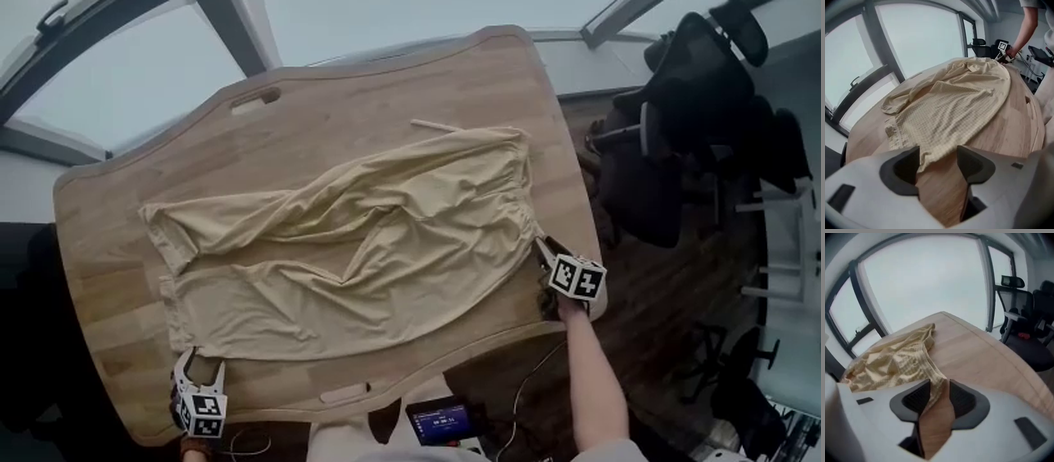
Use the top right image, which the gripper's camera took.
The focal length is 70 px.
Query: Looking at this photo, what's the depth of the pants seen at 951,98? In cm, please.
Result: 20.8
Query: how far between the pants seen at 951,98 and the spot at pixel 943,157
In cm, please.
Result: 16.4
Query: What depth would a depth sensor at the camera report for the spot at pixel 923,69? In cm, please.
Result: 86.5
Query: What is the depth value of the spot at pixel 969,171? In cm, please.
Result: 5.8
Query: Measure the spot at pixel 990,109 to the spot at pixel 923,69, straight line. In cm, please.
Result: 103.1
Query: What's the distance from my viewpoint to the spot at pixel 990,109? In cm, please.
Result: 15.2
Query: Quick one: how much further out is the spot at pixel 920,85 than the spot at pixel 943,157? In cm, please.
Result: 15.2
